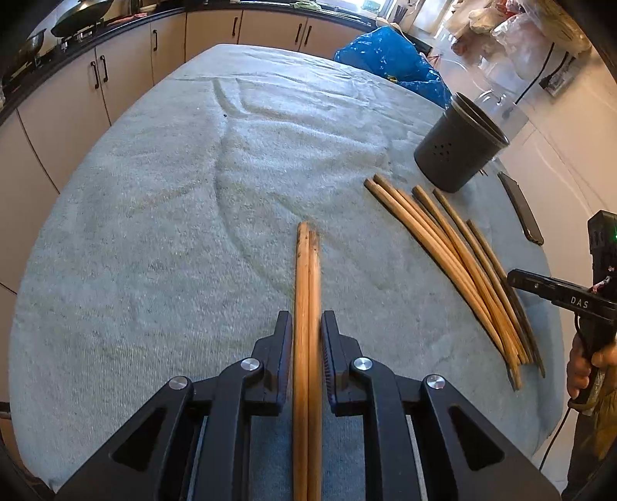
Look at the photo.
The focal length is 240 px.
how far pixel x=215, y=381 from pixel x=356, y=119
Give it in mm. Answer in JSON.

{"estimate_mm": 297}

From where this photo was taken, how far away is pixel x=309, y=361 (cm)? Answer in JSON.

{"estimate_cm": 11.0}

